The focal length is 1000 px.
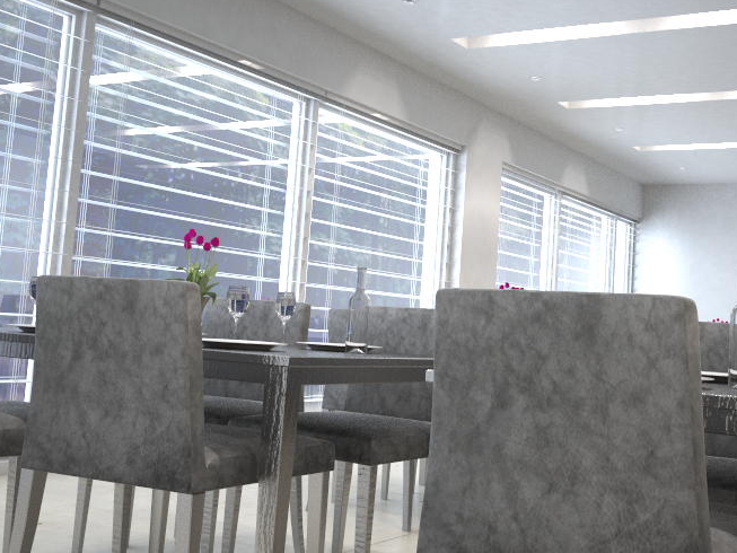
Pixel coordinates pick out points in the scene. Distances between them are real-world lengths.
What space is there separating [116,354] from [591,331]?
1003 mm

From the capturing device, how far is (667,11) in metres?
5.26

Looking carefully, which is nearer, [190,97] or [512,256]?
[190,97]

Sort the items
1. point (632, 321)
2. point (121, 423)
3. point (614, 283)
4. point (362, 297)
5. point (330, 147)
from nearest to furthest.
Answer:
point (632, 321) → point (121, 423) → point (362, 297) → point (330, 147) → point (614, 283)

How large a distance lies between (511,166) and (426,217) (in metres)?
1.30

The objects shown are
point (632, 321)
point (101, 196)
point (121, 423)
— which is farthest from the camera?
point (101, 196)

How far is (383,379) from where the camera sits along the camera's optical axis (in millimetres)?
2220

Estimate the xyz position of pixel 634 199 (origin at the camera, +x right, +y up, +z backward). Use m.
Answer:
(2.95, 0.86, -10.88)

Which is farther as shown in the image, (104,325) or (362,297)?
(362,297)

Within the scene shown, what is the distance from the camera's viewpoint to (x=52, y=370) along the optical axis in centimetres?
199

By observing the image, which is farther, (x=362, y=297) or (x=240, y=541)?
(x=240, y=541)

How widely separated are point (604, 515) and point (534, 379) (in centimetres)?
19

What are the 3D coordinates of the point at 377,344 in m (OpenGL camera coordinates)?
(0.03, -0.19, -2.87)

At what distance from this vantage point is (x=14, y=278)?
4.47 meters

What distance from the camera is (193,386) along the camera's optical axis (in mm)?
1841

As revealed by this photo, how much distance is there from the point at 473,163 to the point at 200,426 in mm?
6018

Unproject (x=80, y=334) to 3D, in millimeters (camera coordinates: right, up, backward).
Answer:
(-547, -109, -1953)

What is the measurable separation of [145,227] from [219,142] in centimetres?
72

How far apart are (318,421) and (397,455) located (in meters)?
0.23

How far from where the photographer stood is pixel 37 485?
202cm

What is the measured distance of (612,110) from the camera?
7.63 meters

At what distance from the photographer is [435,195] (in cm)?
751

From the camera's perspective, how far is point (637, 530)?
122 cm
